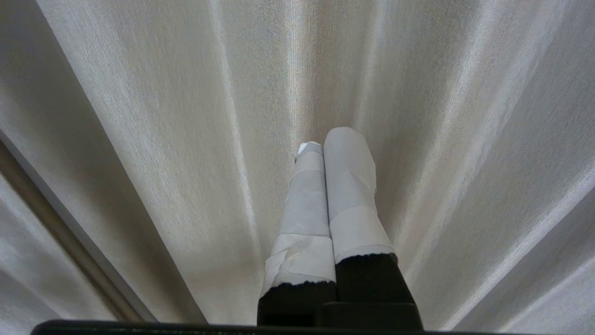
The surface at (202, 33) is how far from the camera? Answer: Approx. 20.2 cm.
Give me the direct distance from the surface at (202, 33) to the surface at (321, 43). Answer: Approx. 8.1 cm.
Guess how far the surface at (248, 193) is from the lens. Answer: Approx. 22.2 cm.
